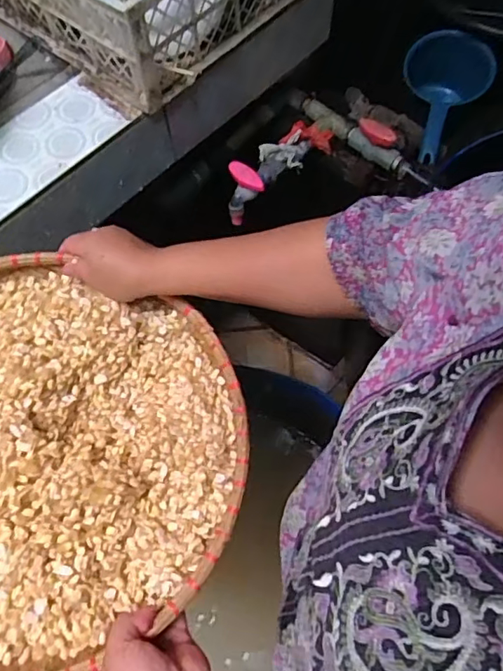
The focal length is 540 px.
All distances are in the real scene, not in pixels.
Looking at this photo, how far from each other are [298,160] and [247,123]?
11.3 centimetres

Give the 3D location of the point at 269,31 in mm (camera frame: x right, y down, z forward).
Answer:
(24, -397, 680)

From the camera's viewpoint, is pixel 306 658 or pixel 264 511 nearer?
pixel 306 658

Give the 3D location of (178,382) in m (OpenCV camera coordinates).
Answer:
(-0.073, 0.047, 0.543)

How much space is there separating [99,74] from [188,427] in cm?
43.3

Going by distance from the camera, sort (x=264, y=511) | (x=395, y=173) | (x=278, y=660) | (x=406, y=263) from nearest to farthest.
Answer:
(x=406, y=263) → (x=278, y=660) → (x=395, y=173) → (x=264, y=511)

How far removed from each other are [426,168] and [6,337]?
0.581 meters

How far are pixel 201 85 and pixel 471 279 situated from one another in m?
0.485

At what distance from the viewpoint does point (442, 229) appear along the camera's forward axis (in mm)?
338

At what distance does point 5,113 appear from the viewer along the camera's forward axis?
0.611m

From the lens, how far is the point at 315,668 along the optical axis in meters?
0.278

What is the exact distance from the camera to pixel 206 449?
0.498 meters

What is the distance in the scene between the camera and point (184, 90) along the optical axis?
61.7cm

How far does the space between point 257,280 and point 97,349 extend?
182 millimetres

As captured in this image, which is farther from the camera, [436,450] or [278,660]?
[278,660]

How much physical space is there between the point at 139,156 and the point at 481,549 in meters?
0.571

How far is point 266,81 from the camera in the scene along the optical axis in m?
0.757

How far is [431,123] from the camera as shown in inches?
32.23

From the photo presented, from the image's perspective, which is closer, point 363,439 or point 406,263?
point 363,439

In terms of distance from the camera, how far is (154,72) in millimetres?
589

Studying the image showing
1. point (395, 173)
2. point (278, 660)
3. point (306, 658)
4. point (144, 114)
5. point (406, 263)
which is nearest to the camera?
point (306, 658)

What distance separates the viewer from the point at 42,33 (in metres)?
0.661

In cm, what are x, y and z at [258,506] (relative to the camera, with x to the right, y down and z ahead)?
(1.3, 32.8, 106.7)
